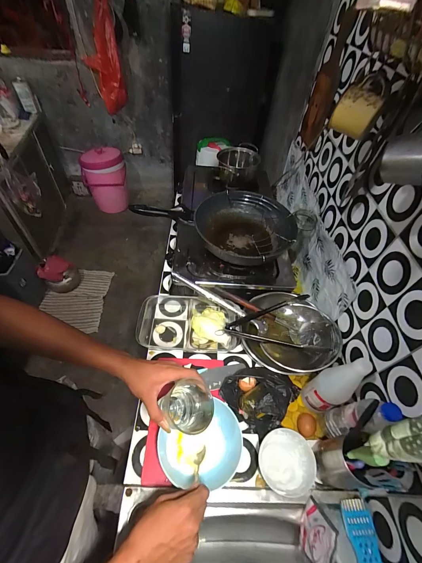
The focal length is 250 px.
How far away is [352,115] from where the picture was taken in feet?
1.46

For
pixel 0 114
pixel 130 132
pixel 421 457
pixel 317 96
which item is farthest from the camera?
pixel 130 132

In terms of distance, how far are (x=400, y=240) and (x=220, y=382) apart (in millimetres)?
525

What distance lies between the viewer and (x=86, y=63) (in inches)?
67.98

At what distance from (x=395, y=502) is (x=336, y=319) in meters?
0.37

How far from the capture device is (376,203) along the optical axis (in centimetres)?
56.5

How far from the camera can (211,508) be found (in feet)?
1.69

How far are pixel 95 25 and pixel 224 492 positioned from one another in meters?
2.37

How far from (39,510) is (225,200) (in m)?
0.80

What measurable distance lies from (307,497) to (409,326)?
407 mm

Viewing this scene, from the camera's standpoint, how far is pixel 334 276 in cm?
70.9

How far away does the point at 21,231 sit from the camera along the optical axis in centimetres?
153.8

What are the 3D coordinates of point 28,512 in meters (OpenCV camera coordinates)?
(-0.211, 0.267, 0.291)

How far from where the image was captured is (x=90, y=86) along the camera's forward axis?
6.125 feet

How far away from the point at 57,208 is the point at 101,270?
57.7 cm

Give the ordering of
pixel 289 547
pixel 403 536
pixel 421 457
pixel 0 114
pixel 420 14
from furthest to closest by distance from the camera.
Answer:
1. pixel 0 114
2. pixel 289 547
3. pixel 403 536
4. pixel 420 14
5. pixel 421 457

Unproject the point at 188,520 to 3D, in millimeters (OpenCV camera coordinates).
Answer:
(-34, 361, 380)

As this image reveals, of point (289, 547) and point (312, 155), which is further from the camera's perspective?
point (312, 155)

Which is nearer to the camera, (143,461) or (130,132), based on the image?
(143,461)

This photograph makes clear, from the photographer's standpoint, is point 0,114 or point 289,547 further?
point 0,114

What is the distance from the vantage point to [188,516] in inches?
15.04

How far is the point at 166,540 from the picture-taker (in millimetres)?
363

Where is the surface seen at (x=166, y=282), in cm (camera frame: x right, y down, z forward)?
(-15.5, 0.5, 87.7)
